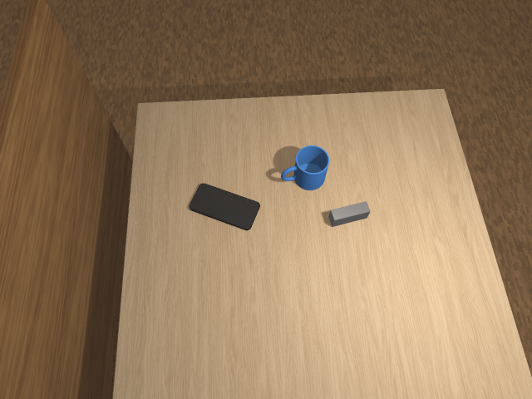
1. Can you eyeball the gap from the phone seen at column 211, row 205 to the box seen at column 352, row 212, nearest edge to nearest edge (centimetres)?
approx. 16.0 centimeters
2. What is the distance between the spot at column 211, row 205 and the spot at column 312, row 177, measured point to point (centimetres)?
approx. 24.2 centimeters
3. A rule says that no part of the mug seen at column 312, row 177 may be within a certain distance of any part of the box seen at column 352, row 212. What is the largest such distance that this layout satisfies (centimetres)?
approx. 7.5 centimeters
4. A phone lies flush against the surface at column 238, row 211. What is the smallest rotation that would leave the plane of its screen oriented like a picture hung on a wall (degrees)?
approx. 90 deg
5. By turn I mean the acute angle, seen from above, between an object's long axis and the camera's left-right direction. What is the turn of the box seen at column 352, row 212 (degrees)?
approx. 15 deg
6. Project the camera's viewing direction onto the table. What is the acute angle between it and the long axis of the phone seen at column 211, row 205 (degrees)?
approx. 69 deg
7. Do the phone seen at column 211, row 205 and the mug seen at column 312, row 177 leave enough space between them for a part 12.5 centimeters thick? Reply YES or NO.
NO
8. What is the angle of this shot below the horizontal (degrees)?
approx. 64 deg
